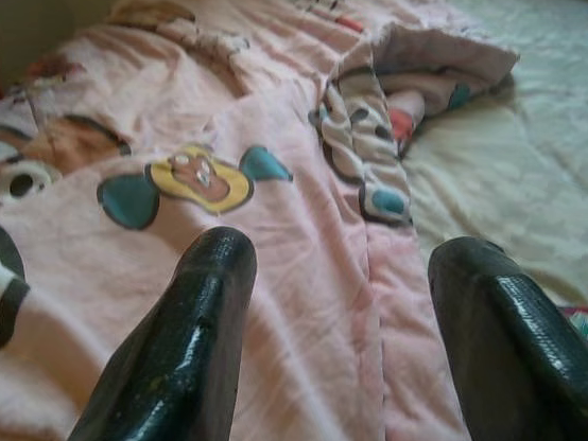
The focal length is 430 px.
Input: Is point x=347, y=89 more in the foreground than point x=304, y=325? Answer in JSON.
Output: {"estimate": false}
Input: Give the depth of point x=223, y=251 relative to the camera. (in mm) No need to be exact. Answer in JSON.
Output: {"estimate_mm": 92}
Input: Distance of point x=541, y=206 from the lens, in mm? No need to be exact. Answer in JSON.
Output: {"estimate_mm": 412}
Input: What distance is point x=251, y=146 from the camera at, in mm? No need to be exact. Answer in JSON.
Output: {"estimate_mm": 368}
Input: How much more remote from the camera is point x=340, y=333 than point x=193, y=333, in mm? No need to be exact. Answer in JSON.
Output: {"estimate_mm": 194}
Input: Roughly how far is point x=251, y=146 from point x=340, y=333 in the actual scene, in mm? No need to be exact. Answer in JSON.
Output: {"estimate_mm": 184}
